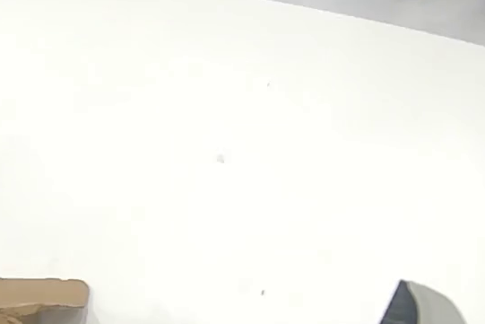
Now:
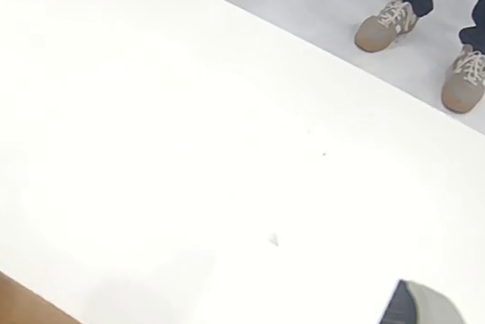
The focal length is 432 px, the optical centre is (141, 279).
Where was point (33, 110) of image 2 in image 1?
[35, 105]
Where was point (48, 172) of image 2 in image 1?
[46, 145]
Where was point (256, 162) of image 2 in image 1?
[206, 103]
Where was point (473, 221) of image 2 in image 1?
[410, 108]
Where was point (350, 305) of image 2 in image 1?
[284, 194]
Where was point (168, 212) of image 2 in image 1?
[134, 154]
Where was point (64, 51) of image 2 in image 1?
[56, 58]
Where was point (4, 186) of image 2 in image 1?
[16, 160]
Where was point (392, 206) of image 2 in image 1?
[328, 112]
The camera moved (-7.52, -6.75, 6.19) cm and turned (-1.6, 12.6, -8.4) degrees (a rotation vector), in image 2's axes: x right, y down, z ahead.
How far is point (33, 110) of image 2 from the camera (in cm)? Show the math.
Same point in image 1: (35, 105)
Lens distortion: small
Without the rotation = (35, 105) rotated by (1.6, -12.6, 8.4) degrees = (-44, 54)
Parallax in x = -44 - 33 = -77 px
Pixels from centre = -44 - 141 = -185 px
Depth = (focal length · move right - pixels from centre · move ahead) / parallax = (432 · (-7.52) - (-185) · 6.19) / (-77) = (-3248.64 - (-1145.15)) / (-77) = -2103.49 / (-77) = 27.3 cm
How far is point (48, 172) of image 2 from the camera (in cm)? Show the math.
Same point in image 1: (46, 145)
Lens distortion: small
Without the rotation = (46, 145) rotated by (1.6, -12.6, 8.4) degrees = (-37, 101)
Parallax in x = -37 - 48 = -85 px
Pixels from centre = -37 - 141 = -178 px
Depth = (focal length · move right - pixels from centre · move ahead) / parallax = (432 · (-7.52) - (-178) · 6.19) / (-85) = (-3248.64 - (-1101.82)) / (-85) = -2146.82 / (-85) = 25.3 cm
